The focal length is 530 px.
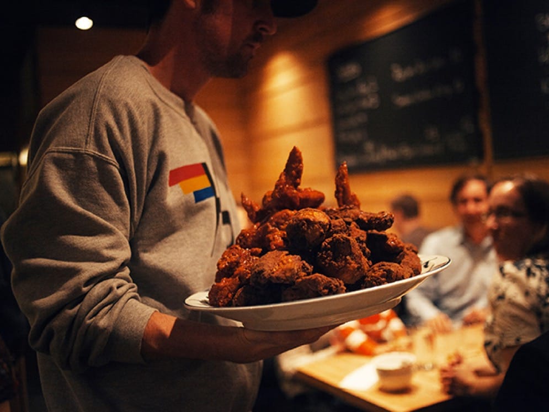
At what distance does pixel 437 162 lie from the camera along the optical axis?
3545mm

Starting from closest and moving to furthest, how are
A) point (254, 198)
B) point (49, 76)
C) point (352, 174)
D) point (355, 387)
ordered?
1. point (49, 76)
2. point (355, 387)
3. point (352, 174)
4. point (254, 198)

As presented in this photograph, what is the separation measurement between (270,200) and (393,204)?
2.78m

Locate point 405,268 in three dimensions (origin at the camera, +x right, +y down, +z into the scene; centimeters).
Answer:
(22, 10, 89)

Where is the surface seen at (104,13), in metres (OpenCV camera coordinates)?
(-0.29, -0.33, 0.91)

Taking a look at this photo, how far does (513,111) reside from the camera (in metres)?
2.93

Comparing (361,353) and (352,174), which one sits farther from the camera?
(352,174)

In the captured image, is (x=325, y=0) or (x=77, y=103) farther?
(x=325, y=0)

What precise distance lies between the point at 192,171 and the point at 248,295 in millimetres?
339

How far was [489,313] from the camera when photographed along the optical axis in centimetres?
189

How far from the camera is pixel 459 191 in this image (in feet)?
10.2

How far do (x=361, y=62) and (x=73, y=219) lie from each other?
361cm

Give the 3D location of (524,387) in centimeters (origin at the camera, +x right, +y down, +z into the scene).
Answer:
(51, 37, 108)

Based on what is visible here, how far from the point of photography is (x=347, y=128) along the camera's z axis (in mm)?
4375

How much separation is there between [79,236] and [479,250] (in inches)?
108

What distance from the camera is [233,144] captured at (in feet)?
17.0

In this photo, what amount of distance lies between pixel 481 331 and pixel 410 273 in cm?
175

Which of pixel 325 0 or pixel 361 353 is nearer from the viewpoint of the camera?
pixel 361 353

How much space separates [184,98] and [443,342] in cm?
166

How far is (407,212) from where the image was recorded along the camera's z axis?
3615 millimetres

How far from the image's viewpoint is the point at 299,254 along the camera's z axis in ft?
2.84

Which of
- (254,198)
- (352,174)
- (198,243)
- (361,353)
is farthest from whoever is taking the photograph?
(254,198)

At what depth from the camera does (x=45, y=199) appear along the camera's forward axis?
86cm
